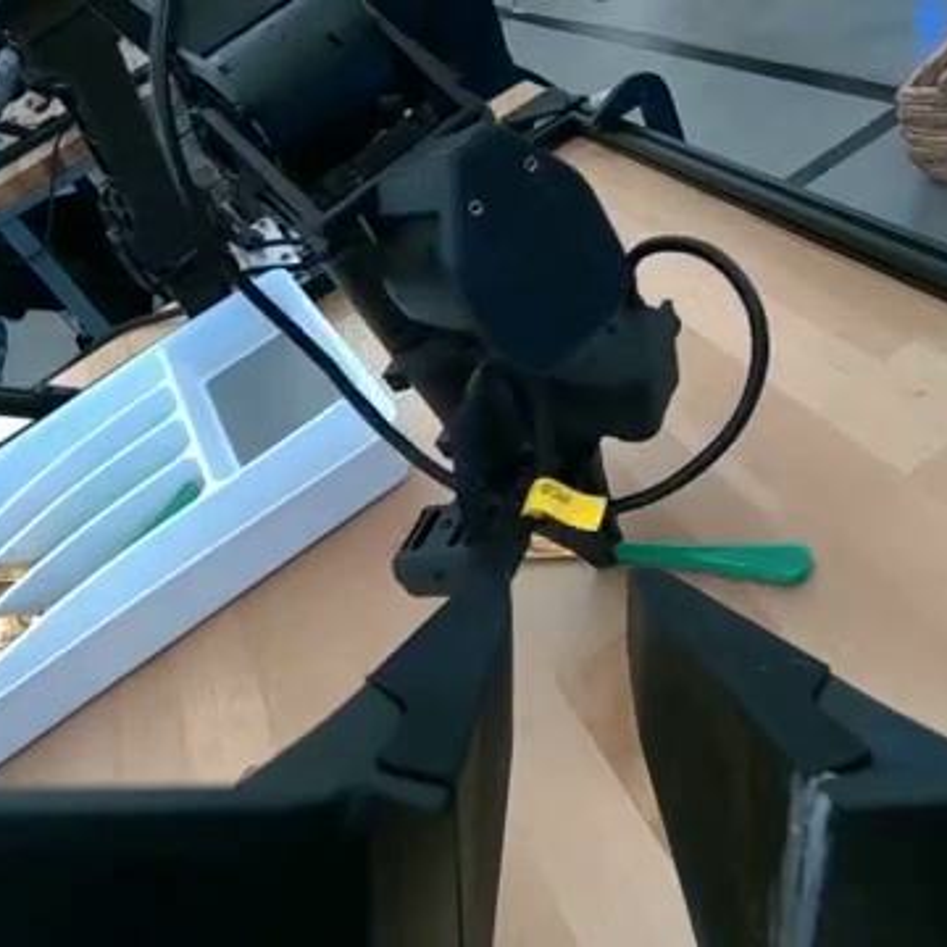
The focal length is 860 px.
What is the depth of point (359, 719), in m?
0.069
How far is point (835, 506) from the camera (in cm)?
40.3
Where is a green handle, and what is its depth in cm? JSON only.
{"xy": [774, 564], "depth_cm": 38.8}
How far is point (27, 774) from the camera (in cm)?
50.5
